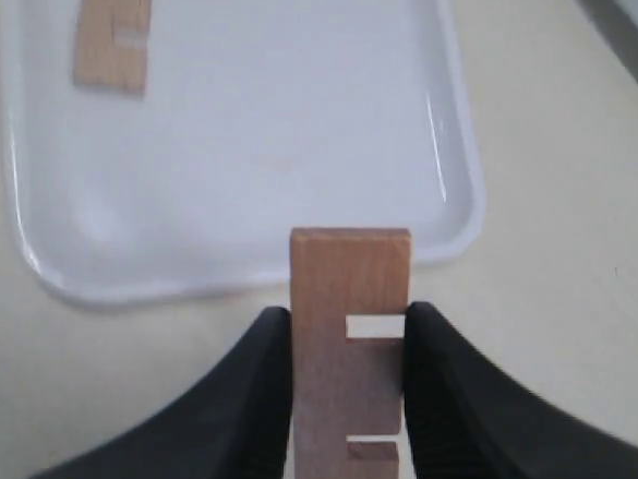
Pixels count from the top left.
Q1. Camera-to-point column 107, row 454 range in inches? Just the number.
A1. 2.5

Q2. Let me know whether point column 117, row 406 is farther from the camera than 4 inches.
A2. Yes

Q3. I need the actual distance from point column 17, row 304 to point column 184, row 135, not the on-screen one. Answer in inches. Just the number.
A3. 3.4

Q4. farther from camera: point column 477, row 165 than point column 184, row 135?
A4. Yes

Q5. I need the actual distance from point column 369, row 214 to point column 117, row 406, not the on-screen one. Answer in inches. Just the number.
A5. 5.0

